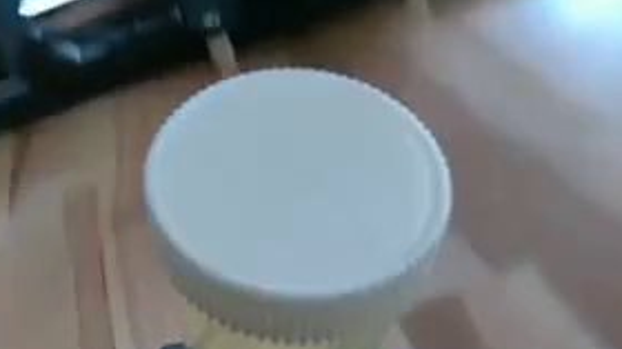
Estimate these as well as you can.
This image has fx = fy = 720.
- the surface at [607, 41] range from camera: 31.9 cm
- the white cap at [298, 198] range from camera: 6.1 cm
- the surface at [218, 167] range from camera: 6.3 cm
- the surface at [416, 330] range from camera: 21.4 cm
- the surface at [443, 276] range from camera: 23.0 cm
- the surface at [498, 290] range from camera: 22.1 cm
